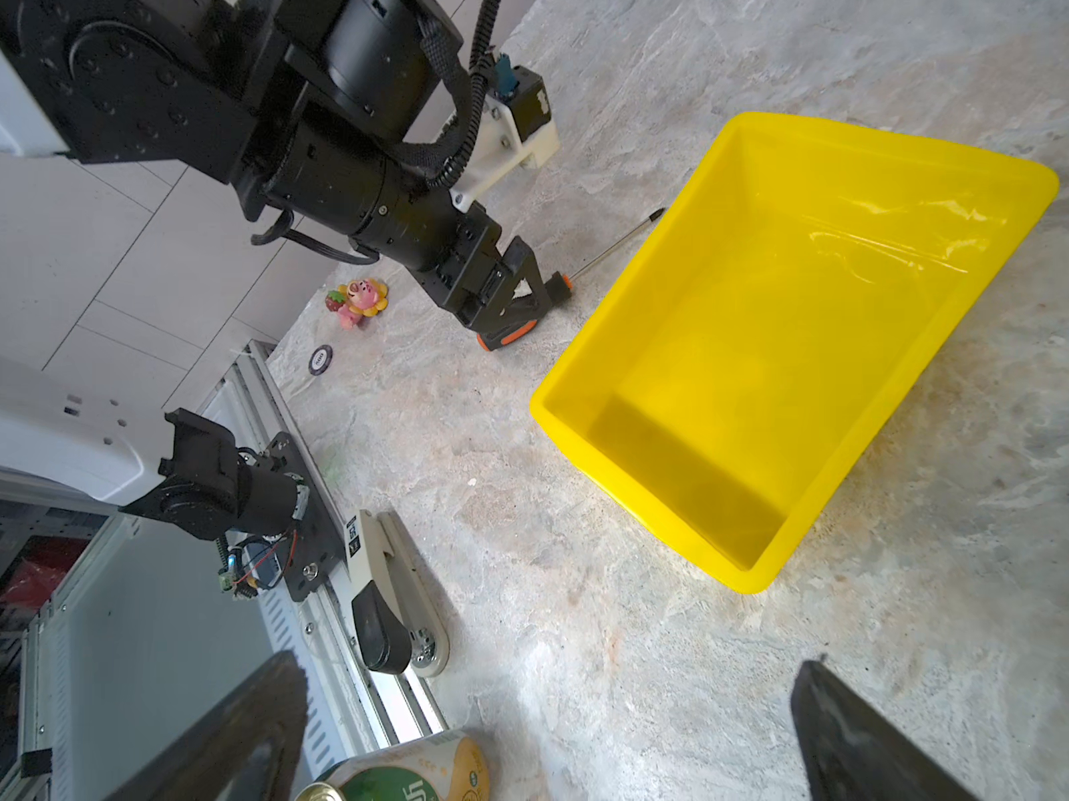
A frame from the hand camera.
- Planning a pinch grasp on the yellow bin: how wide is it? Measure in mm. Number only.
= 256
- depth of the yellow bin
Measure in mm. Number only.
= 319
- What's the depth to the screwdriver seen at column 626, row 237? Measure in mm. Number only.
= 419
